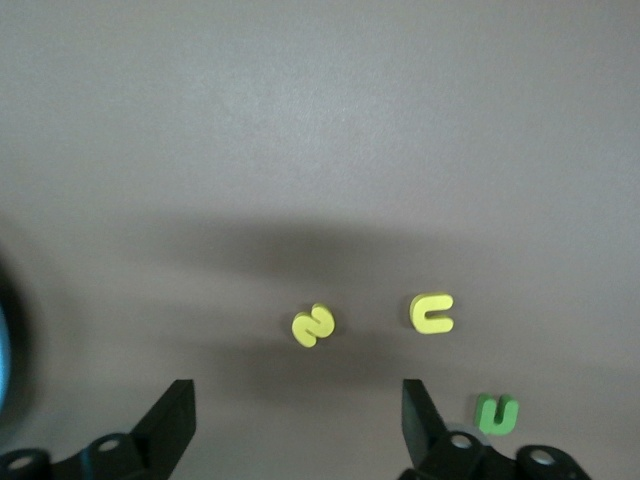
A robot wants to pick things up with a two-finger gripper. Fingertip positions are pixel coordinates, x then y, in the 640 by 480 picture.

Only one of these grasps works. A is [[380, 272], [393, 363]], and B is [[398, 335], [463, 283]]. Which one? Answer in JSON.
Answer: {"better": "B", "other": "misses"}

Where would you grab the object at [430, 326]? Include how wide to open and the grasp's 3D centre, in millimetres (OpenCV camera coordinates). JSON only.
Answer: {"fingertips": [[392, 318], [466, 306]], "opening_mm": 46, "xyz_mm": [65, 41, 236]}

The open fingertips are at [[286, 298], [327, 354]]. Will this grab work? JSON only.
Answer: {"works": true}

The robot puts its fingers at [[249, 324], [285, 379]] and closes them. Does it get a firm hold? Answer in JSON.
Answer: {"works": false, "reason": "misses"}

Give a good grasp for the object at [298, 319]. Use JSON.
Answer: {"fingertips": [[293, 295], [332, 349]]}

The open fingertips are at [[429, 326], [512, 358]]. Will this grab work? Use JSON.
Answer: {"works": false, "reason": "misses"}

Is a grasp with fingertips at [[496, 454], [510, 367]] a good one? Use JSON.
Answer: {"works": true}

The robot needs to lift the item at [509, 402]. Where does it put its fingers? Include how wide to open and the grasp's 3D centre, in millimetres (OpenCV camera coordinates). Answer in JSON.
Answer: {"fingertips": [[477, 441], [511, 378]], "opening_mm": 48, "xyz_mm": [111, 107, 248]}

